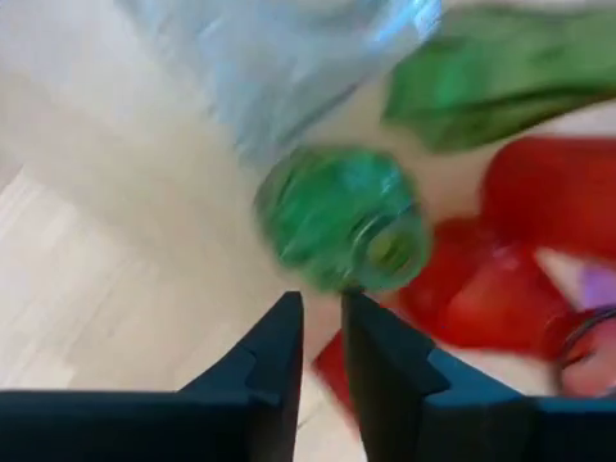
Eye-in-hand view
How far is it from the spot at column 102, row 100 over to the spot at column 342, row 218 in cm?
11.7 cm.
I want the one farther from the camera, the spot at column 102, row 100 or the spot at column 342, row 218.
The spot at column 102, row 100.
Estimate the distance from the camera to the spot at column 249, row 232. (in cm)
20.5 cm.
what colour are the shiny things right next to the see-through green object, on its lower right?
red
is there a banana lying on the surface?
no, there's no banana in view.
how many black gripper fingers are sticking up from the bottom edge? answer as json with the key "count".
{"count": 2}
